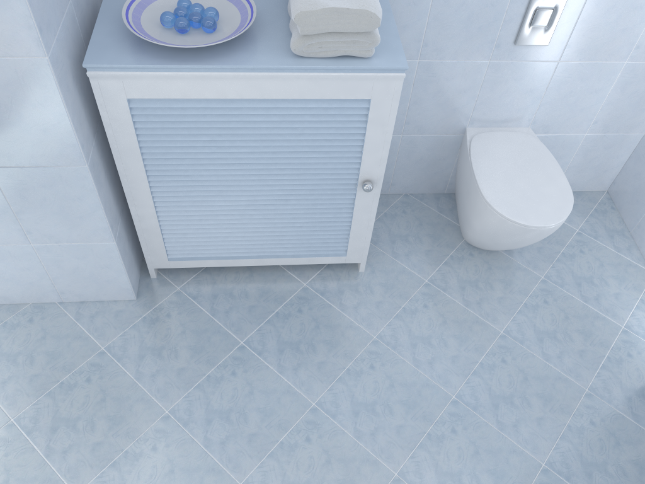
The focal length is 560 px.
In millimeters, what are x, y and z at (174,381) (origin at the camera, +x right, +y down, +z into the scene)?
(-490, 461, 1845)

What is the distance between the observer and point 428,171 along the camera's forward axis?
7.71ft

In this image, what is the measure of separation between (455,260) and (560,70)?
2.61 feet

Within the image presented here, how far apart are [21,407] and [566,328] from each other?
1891 millimetres

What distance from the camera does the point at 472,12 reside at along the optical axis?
1798 millimetres

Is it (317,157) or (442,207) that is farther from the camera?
(442,207)

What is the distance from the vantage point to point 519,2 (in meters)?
1.78

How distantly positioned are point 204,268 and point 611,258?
5.40ft

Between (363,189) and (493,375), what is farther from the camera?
(493,375)

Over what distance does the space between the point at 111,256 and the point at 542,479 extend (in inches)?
60.3

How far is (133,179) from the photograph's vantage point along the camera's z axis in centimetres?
169

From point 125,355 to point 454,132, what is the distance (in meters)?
1.47

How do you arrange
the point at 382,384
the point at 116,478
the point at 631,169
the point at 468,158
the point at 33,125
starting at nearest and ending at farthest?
the point at 33,125 → the point at 116,478 → the point at 382,384 → the point at 468,158 → the point at 631,169

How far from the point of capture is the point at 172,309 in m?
2.01

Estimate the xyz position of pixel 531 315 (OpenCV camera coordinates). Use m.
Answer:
(0.78, 0.28, 2.09)

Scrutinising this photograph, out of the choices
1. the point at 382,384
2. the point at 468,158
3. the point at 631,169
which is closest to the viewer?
the point at 382,384

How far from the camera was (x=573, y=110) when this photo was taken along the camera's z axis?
215cm

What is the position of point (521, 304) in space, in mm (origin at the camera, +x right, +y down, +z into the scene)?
(758, 238, 2124)

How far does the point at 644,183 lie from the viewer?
229cm

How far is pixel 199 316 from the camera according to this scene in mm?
2003

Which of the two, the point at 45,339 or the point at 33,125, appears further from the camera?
the point at 45,339

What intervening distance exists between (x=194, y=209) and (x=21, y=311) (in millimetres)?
753

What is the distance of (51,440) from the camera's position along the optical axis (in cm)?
170
